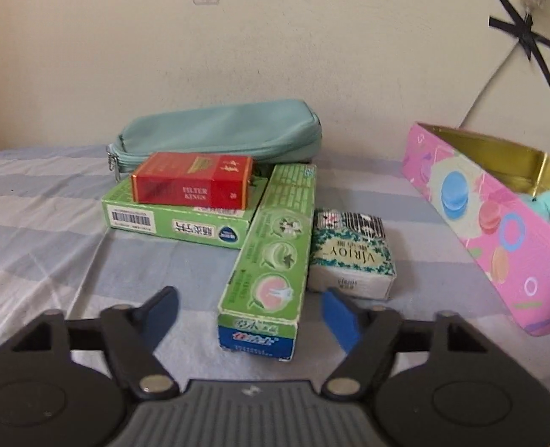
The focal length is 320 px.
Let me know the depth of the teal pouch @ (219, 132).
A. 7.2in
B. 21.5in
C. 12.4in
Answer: C
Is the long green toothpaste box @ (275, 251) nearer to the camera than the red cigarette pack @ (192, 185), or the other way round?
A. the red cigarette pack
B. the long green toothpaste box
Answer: B
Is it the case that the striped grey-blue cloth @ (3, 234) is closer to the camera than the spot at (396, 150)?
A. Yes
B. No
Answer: A
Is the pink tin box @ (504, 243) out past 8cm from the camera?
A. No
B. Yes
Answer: B
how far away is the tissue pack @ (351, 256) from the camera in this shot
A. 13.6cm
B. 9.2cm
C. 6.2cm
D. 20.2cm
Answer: D
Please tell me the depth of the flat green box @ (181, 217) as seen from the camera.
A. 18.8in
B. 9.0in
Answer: B
